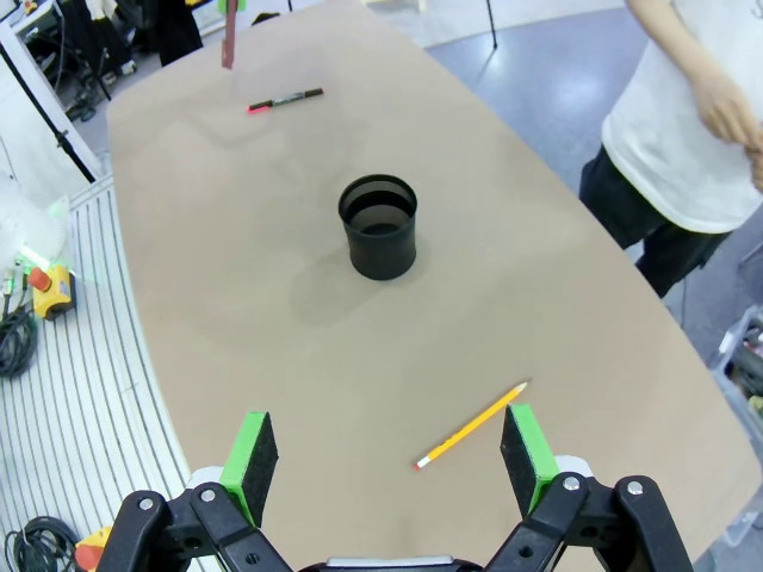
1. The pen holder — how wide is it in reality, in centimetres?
Best guess: 7.2 cm.
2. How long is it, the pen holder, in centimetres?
It's about 12.1 cm long.
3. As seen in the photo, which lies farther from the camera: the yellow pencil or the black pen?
I'd go with the black pen.
